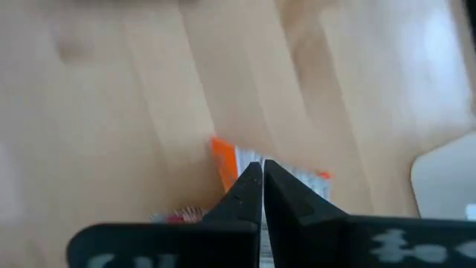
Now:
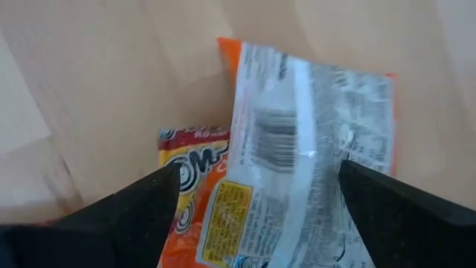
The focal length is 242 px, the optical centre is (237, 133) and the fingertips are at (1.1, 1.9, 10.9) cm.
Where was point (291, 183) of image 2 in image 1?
out of view
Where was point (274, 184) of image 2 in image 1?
out of view
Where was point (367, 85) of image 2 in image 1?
[315, 180]
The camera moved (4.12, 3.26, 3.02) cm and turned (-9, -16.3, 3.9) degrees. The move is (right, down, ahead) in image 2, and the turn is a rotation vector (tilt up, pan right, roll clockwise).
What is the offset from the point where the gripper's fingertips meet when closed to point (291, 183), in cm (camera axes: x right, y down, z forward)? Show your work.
Same point in image 1: out of view, so can't triangulate
Estimated depth ≈ 10.4 cm
Right of the camera = (x − centre x) × depth ÷ focal length = (291 − 237) × 10.4 ÷ 242 = 2.3 cm
Down from the camera = (y − centre y) × depth ÷ focal length = (183 − 133) × 10.4 ÷ 242 = 2.1 cm
From the fingertips = (right, down, depth) − fingertips = (2.3, 2.1, 10.4) − (1.1, 1.9, 10.9) = (1.2, 0.2, -0.5) cm
Between the fingers? yes
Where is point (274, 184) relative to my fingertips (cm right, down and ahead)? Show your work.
Same point in image 1: out of view, so can't triangulate
Estimated depth ≈ 10.4 cm
Right of the camera = (x − centre x) × depth ÷ focal length = (274 − 237) × 10.4 ÷ 242 = 1.6 cm
Down from the camera = (y − centre y) × depth ÷ focal length = (184 − 133) × 10.4 ÷ 242 = 2.2 cm
From the fingertips = (right, down, depth) − fingertips = (1.6, 2.2, 10.4) − (1.1, 1.9, 10.9) = (0.5, 0.3, -0.5) cm
Between the fingers? yes
